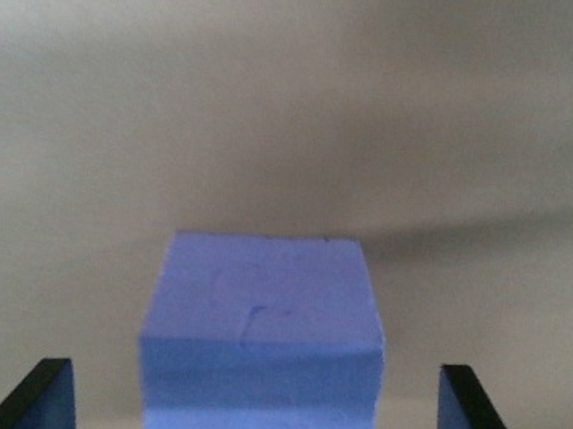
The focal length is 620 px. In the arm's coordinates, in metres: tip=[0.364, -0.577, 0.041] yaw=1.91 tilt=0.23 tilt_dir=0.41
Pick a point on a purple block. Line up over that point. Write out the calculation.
Purple block: at (261, 338)
Going straight down, the gripper lands at: (257, 395)
Error right in the image ≈ 0.003 m
Error up in the image ≈ 0.026 m
Image right, in the arm's axes = (cos(yaw), sin(yaw)) = (cos(1.91), sin(1.91)) = (-0.333, 0.943)
Image up, in the arm's axes = (-sin(yaw), cos(yaw)) = (-0.943, -0.333)
Move = error right × image right + error up × image up = 0.003 × (-0.333, 0.943) + 0.026 × (-0.943, -0.333) = (-0.026, -0.006) m
Goal = tip + move = (0.364, -0.577) + (-0.026, -0.006) = (0.338, -0.583) m
Length of the move = √((-0.026)² + (-0.006)²) = 0.027 m
Lined up before the move (within 0.02 m)? 0.027 ≥ 0.02, so no
